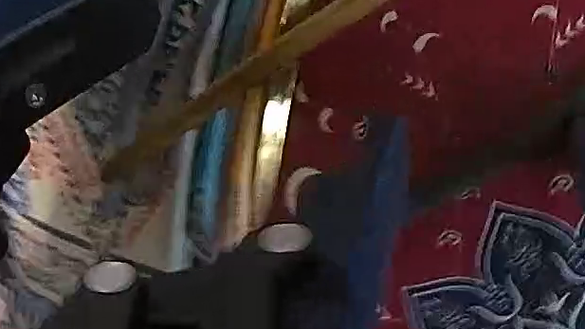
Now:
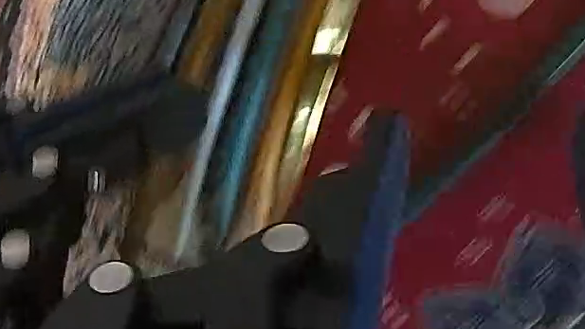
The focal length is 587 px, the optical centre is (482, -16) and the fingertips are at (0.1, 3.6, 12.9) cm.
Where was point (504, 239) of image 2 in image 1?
[481, 223]
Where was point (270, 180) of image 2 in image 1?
[250, 180]
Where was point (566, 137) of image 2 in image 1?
[537, 114]
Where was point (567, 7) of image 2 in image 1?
out of view
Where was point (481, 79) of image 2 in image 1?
[442, 56]
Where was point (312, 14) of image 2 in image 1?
[272, 10]
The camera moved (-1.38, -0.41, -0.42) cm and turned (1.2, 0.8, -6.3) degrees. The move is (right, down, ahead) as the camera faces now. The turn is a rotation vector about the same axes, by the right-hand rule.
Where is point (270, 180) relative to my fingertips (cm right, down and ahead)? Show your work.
Same point in image 1: (250, 180)
Lens distortion: too large to triangulate
Estimated depth ≈ 15.0 cm
Right of the camera ≈ -5.9 cm
Down from the camera ≈ 5.5 cm
From the fingertips = (right, down, depth) - fingertips = (-5.9, 5.5, 15.0) - (0.1, 3.6, 12.9) = (-6.0, 1.9, 2.1) cm
Would the fingertips close on that exact spot? no
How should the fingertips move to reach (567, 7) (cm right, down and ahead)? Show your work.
Same point in image 1: out of view, so can't triangulate
Estimated depth ≈ 14.2 cm
Right of the camera = (x - centre x) * depth / focal length = (567 - 482) * 14.2 / 587 = 2.1 cm
Down from the camera = (y - centre y) * depth / focal length = (7 - (-16)) * 14.2 / 587 = 0.6 cm
From the fingertips = (right, down, depth) - fingertips = (2.1, 0.6, 14.2) - (0.1, 3.6, 12.9) = (2.0, -3.0, 1.3) cm
Would the fingertips close on that exact spot? no
